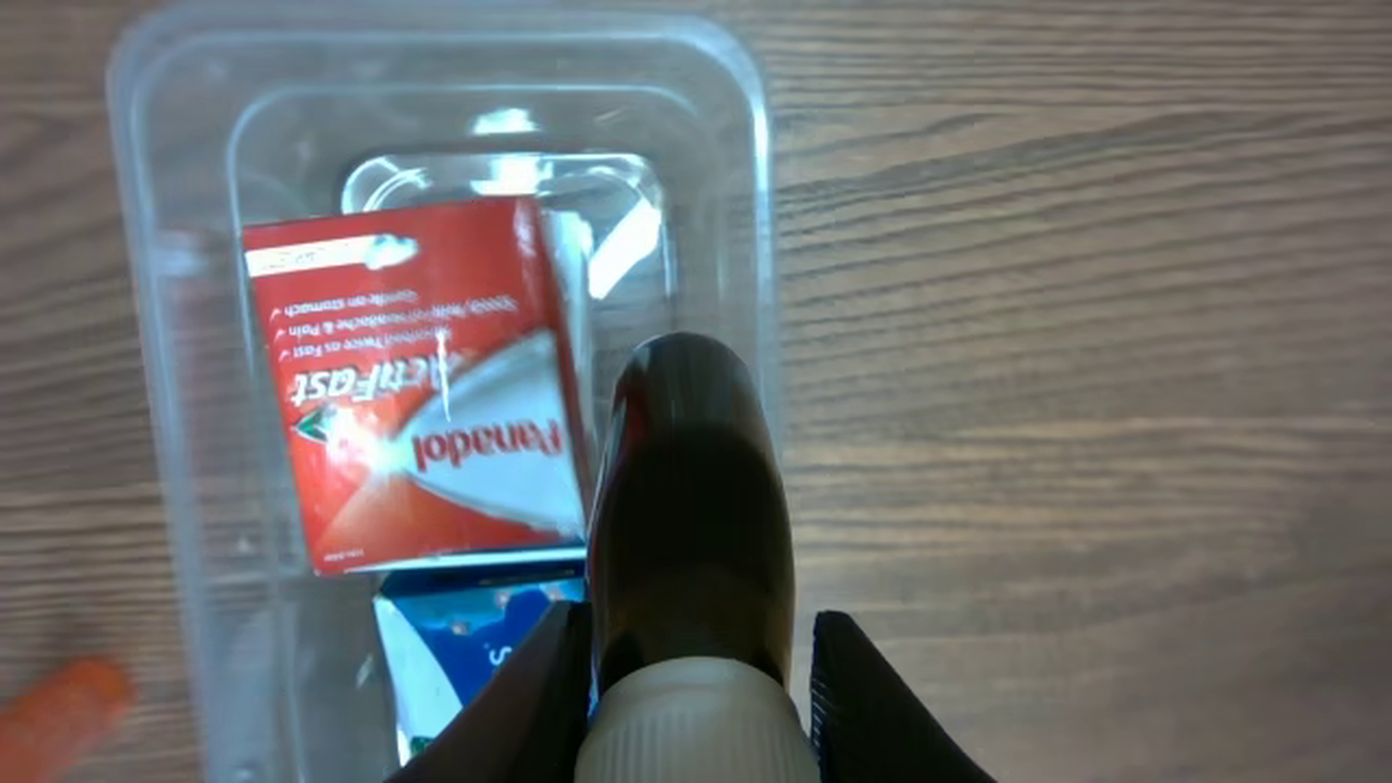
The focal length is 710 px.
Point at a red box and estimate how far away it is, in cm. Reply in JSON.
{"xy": [407, 296], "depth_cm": 17.3}
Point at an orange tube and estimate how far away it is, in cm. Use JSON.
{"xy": [59, 718], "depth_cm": 22.9}
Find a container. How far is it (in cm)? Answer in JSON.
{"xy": [283, 94], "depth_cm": 22.9}
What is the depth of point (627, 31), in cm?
24.0
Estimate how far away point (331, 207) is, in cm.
23.6
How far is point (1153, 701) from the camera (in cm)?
31.4
